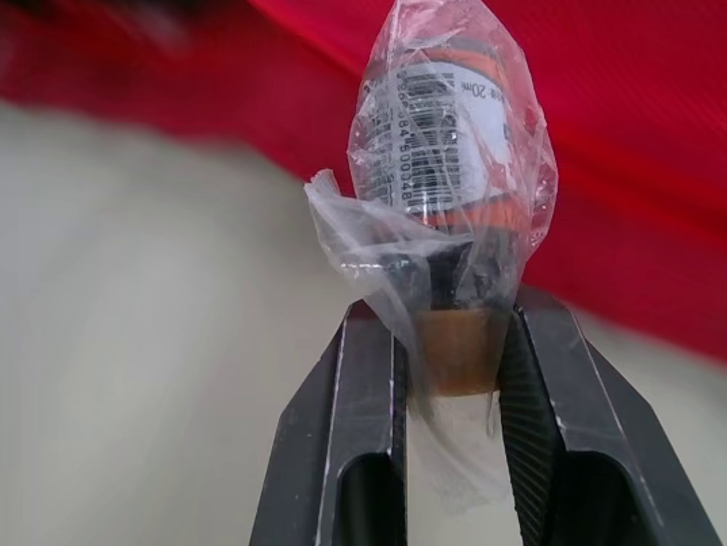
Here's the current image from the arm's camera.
Which one's nearer, pixel (x=145, y=144) or pixel (x=408, y=33)? Answer in a sentence.
Answer:
It looks like pixel (x=408, y=33) is nearer.
camera to the wrapped bottle @ (x=448, y=152) distance pls
A rough figure will do. Answer in a sentence.
Answer:
Its depth is about 83 millimeters.
